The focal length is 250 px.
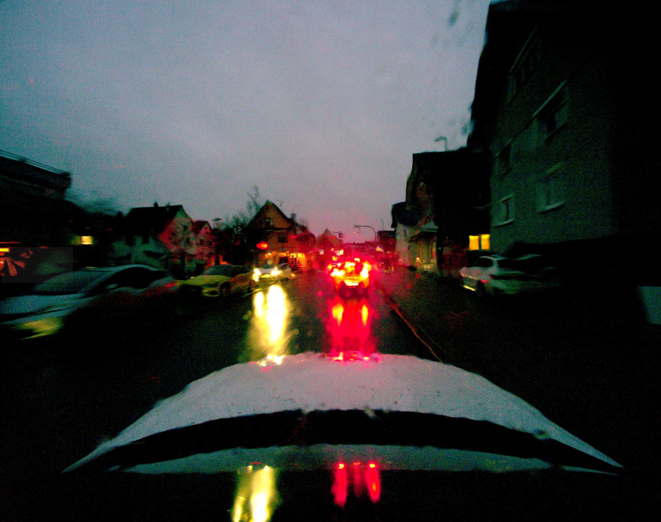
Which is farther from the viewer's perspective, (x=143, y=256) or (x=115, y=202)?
(x=143, y=256)

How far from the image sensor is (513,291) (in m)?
6.77

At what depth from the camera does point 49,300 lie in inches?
195

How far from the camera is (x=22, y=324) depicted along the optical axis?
466 centimetres

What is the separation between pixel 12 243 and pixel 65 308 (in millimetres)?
23653

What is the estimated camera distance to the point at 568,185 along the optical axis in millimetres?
7009

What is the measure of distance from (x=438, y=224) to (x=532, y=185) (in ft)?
30.7

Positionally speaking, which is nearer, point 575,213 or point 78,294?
point 78,294

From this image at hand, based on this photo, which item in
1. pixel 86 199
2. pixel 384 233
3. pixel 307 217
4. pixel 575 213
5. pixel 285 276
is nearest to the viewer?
pixel 575 213

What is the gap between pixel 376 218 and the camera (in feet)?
89.4

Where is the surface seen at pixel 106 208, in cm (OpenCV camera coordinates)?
(-965, -214, 1042)

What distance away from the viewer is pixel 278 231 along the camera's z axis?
1798 inches

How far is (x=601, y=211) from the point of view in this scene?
591 centimetres

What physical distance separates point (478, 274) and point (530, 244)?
9.28 ft

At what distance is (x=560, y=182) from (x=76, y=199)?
17.6 metres

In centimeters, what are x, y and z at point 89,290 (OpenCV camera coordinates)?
(-539, 67, 543)

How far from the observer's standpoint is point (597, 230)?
6076mm

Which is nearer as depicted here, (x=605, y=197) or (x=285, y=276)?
(x=605, y=197)

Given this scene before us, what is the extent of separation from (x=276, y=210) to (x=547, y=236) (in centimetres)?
4308

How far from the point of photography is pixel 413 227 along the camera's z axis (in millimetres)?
31074

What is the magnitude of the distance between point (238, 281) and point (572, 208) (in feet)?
40.6

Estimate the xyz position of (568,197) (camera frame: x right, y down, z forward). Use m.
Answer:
(6.66, -1.75, 7.06)

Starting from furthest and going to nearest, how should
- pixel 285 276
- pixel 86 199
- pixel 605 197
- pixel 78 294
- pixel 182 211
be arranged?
pixel 182 211
pixel 285 276
pixel 86 199
pixel 605 197
pixel 78 294
